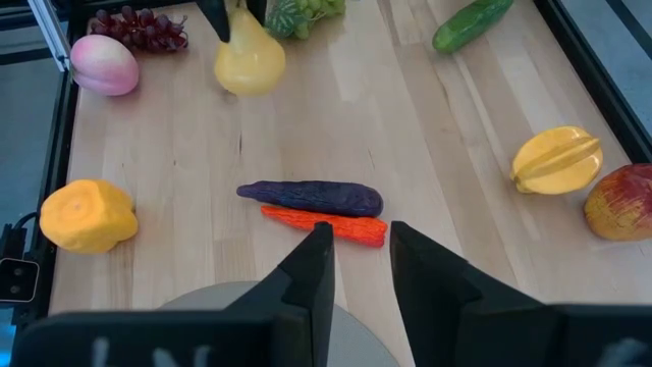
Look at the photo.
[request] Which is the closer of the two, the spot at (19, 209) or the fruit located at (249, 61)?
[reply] fruit located at (249, 61)
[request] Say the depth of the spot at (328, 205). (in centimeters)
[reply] 37.1
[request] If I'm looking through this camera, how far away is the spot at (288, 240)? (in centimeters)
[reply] 38.7
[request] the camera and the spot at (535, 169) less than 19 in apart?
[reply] yes
